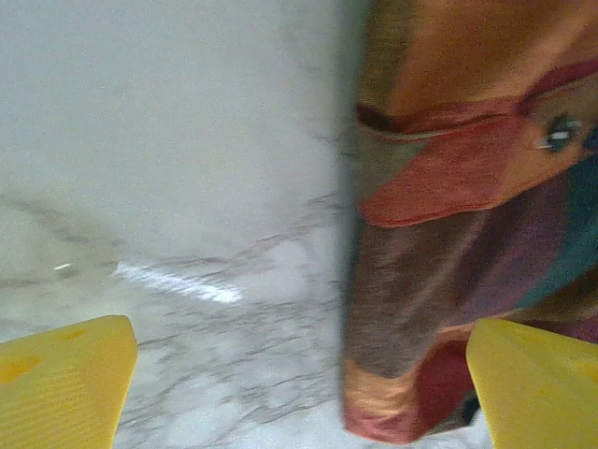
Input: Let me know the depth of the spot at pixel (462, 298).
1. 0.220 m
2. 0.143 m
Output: 2
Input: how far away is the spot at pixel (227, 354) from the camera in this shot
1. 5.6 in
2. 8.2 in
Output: 1
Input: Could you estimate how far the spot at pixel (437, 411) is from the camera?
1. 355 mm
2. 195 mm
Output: 2
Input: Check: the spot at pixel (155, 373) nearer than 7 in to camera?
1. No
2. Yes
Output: 2
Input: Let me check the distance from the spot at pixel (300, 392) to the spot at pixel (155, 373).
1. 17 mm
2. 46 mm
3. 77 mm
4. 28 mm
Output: 3
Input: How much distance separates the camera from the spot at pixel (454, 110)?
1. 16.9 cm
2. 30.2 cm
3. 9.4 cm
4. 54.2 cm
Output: 3
